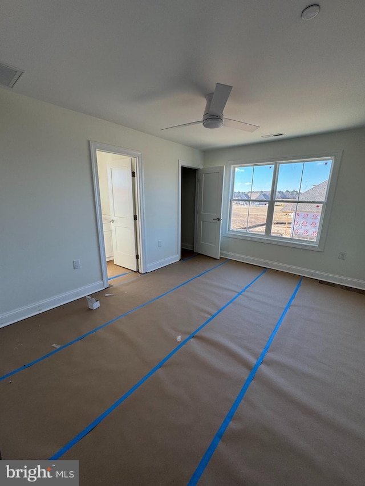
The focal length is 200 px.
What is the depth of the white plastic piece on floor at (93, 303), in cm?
266.4
